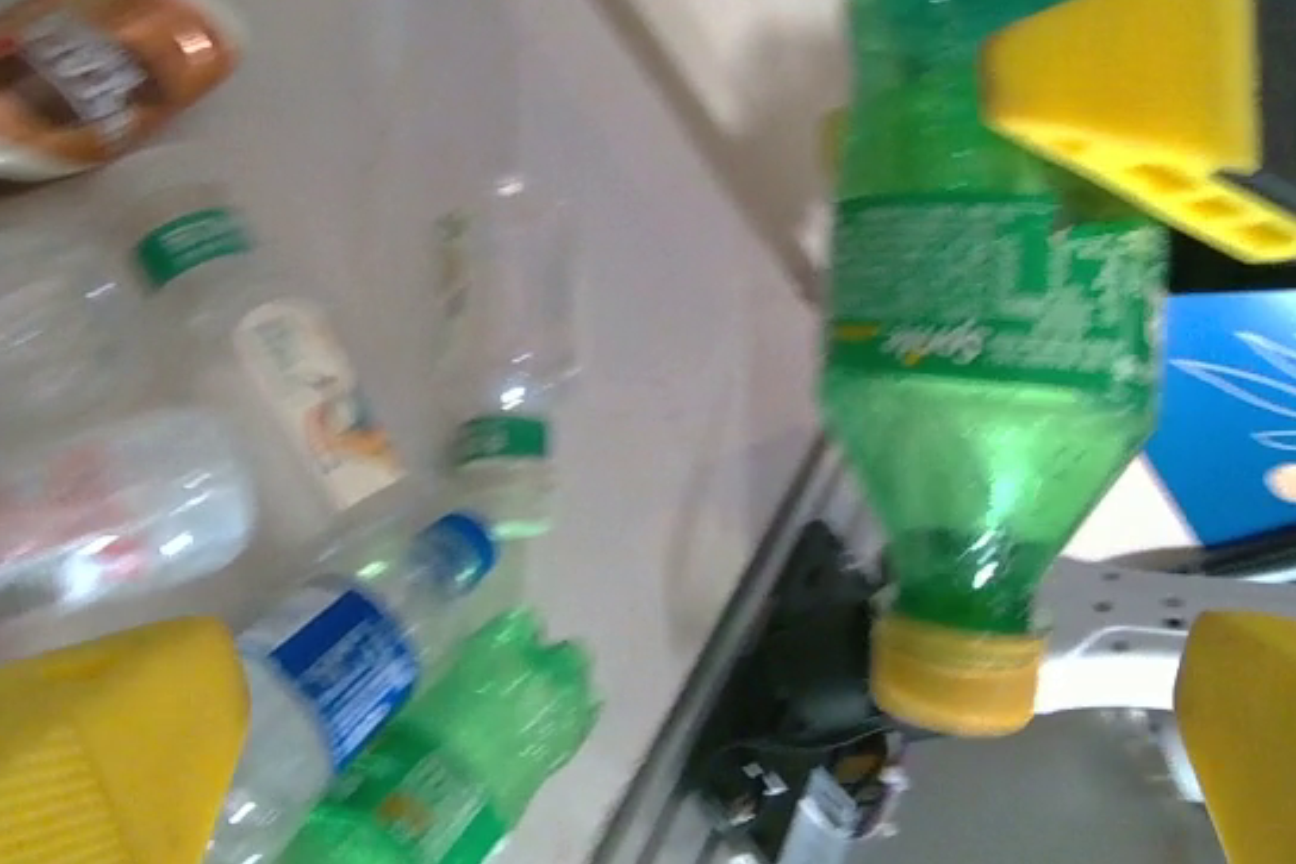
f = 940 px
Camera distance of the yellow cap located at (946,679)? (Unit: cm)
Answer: 16.4 cm
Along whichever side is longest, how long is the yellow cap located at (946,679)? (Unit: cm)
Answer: 2.9 cm
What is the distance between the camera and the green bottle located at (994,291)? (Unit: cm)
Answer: 15.3 cm
